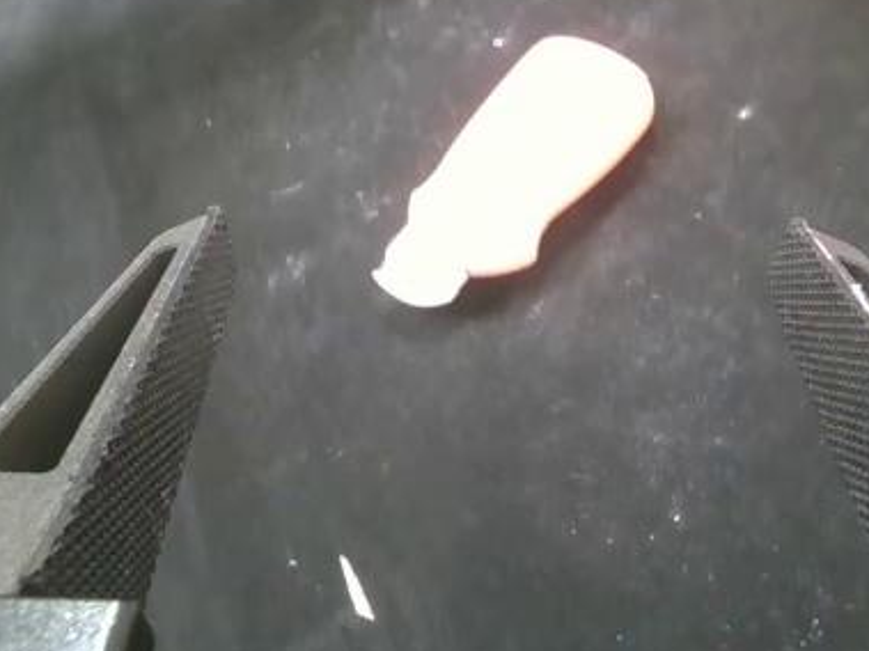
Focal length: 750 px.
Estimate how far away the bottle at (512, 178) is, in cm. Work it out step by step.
Physical size ~ 11.9 cm
Edges: (408, 303), (617, 53)
Size in pixels = sqrt((617 - 408)**2 + (303 - 53)**2) = 326 px
Distance from the camera = focal length * physical size / size in pixels = 750 * 11.9 / 326 = 27.4 cm
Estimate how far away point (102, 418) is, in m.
0.085
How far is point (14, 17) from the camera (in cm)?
51.1
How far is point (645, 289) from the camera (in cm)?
25.0
